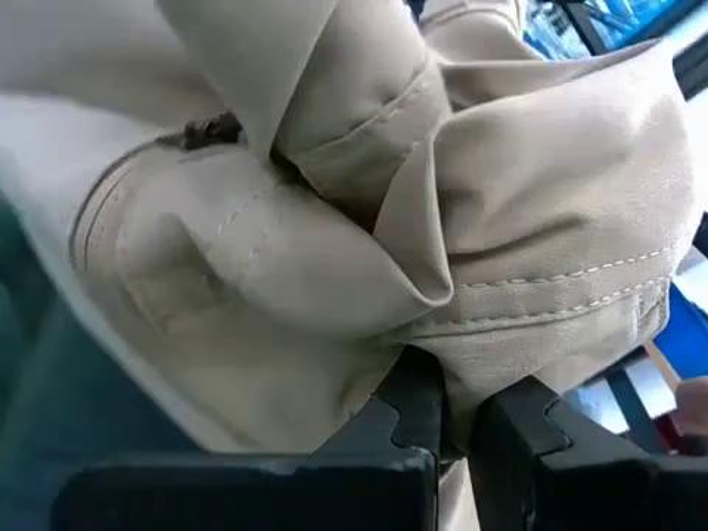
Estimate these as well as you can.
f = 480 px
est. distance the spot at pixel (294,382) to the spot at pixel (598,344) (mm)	69
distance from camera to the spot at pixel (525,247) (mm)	85
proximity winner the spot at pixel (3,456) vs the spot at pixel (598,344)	spot at pixel (598,344)
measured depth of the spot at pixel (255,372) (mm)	123
